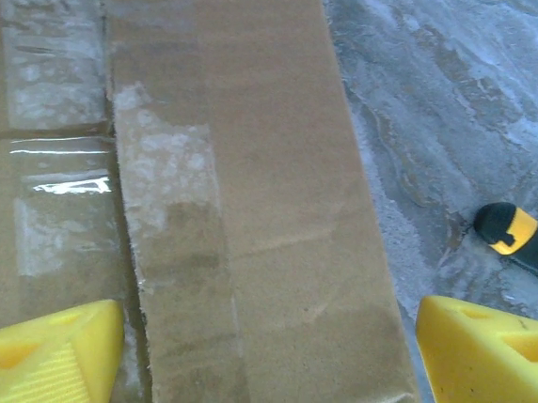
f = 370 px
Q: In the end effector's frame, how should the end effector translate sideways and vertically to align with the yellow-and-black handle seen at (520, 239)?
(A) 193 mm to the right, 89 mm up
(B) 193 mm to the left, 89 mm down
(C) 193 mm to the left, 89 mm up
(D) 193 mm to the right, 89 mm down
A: D
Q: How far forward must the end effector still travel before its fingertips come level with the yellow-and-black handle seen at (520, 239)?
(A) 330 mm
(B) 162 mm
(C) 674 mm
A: B
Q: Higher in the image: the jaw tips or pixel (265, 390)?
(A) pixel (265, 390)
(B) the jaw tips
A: B
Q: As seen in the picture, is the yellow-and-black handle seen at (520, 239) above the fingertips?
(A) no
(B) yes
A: B
